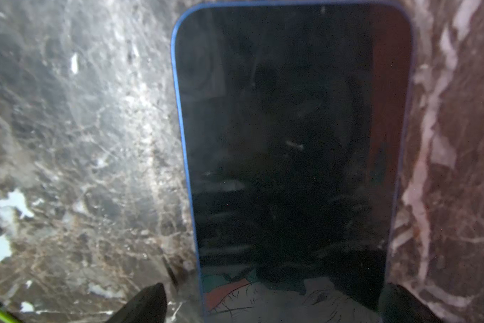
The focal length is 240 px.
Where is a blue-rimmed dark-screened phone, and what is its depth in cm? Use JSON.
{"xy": [293, 74], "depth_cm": 7.7}
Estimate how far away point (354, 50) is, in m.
0.076
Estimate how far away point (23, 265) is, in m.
0.100
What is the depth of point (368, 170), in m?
0.087
